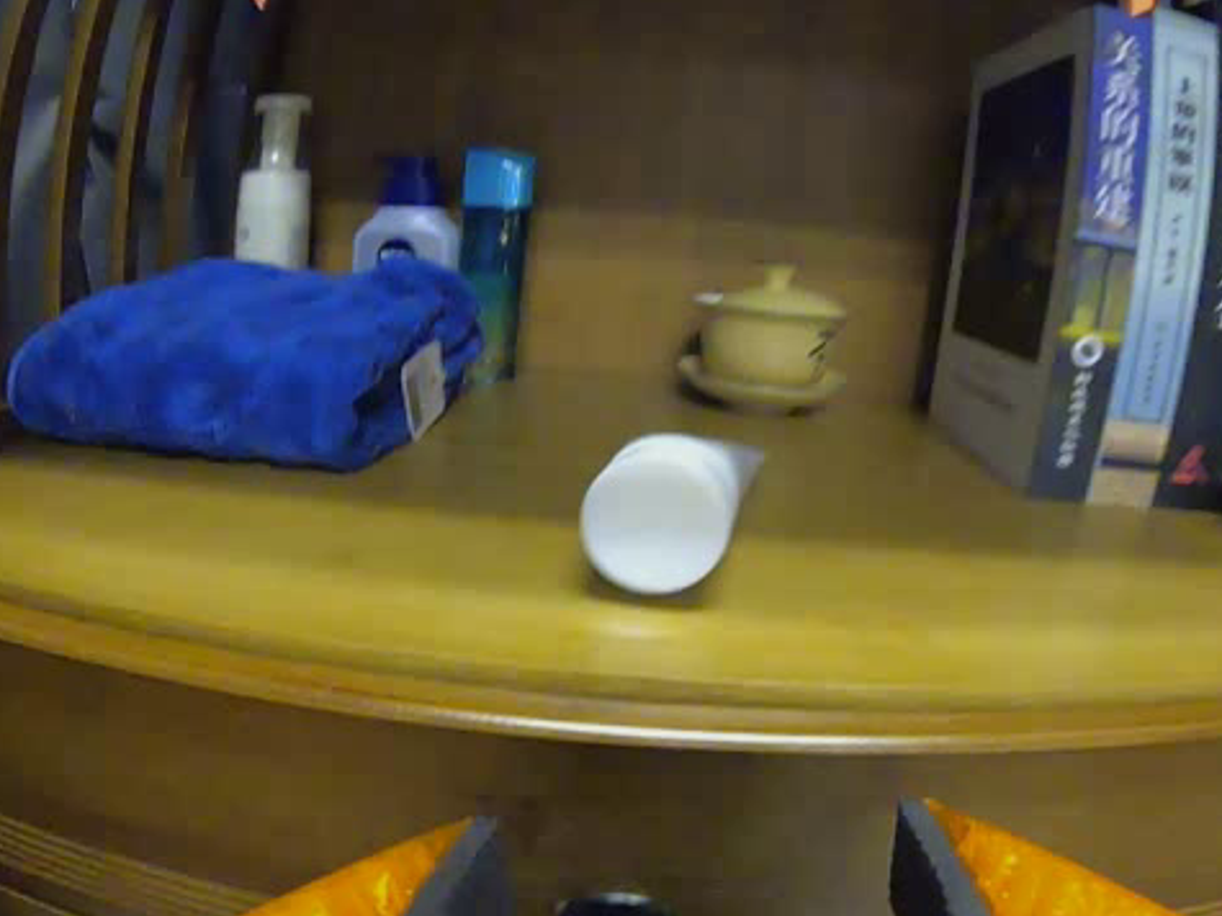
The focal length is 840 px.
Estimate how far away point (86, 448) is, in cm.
28.0
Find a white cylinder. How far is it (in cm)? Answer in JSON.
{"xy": [675, 482], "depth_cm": 20.7}
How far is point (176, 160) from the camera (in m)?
0.356
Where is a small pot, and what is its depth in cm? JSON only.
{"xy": [767, 320], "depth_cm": 43.8}
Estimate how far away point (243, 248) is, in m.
0.428
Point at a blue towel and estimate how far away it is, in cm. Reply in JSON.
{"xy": [230, 358], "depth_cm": 27.0}
